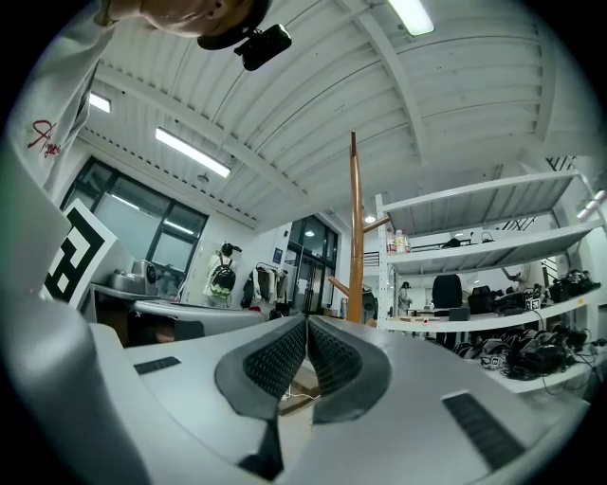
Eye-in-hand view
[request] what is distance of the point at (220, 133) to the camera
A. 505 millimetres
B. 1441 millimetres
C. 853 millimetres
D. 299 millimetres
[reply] B
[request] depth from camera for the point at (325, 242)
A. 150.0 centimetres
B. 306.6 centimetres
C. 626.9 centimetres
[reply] C
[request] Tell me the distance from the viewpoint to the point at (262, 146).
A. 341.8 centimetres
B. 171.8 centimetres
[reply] B
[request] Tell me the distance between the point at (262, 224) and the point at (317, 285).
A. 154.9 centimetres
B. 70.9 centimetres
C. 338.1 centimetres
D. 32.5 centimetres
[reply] C
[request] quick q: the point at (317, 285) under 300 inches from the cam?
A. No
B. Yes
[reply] B
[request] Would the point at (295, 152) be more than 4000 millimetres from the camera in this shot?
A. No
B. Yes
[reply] A
